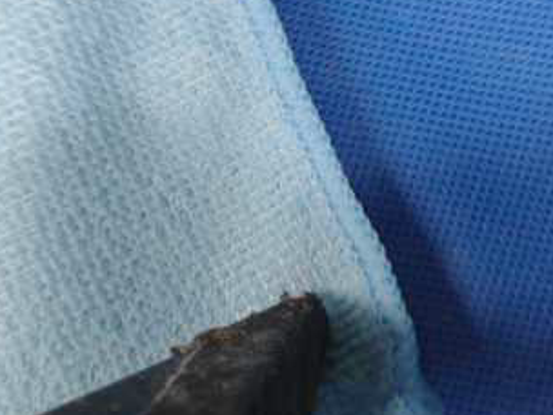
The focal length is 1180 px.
<question>How far do you reckon the surface at [91, 230] is from the surface at [426, 135]? Roughly is fine.</question>
<answer>2 inches</answer>
<question>Can you tell if the surface at [370, 88] is more than 5 inches away from the camera?</question>
<answer>yes</answer>
<question>Distance from the surface at [395, 332] to the surface at [55, 364]? Roughly is fine.</question>
<answer>2 inches</answer>
<question>Find the distance between the surface at [422, 355] and the camera. Roughly is fine.</question>
<answer>7 inches</answer>
